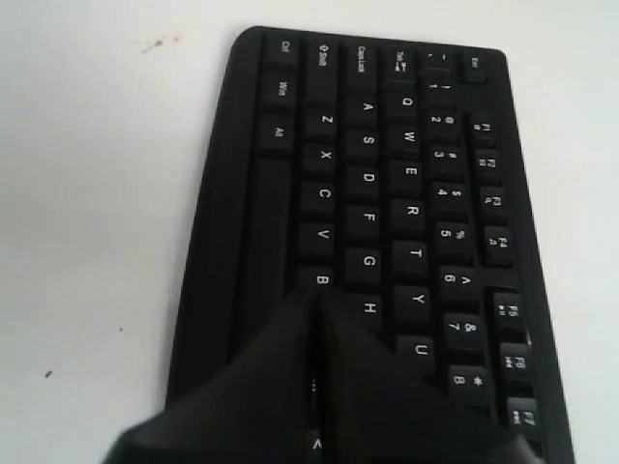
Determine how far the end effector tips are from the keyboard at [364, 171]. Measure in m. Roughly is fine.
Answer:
0.10 meters from the fingertips.
